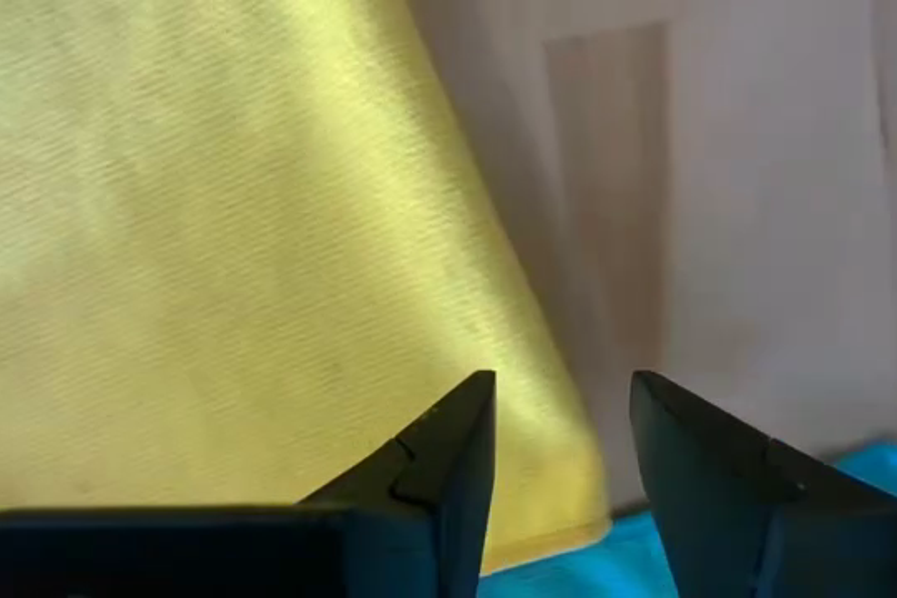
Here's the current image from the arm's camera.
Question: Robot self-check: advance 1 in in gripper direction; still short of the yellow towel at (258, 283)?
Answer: Yes

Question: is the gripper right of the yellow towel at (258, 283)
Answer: Yes

